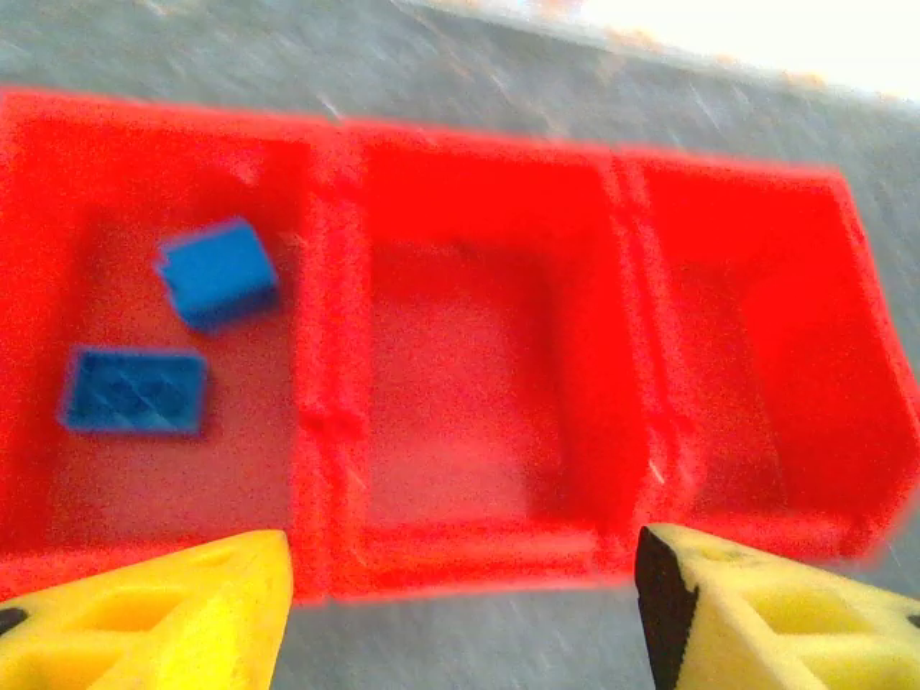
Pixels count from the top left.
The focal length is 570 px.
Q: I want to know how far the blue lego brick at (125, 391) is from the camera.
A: Close to 22.8 centimetres.
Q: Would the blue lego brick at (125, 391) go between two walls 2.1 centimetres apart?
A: no
